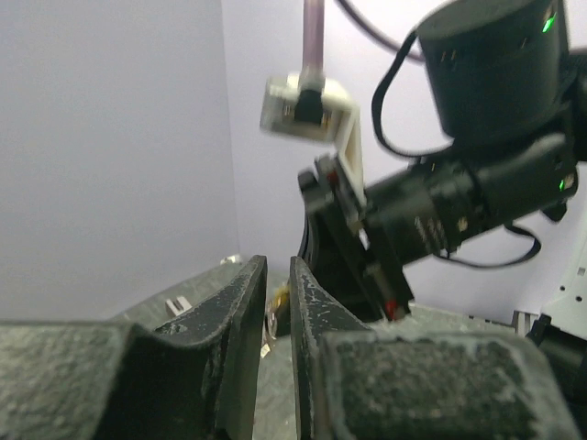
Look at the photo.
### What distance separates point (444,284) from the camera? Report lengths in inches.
Roughly 30.3in

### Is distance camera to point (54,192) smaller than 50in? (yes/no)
Yes

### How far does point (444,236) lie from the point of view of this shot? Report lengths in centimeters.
Roughly 20.5cm

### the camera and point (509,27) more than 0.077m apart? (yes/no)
Yes

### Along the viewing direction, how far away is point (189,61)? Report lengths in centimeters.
Roughly 82.6cm

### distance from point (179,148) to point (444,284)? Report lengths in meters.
Roughly 0.673m

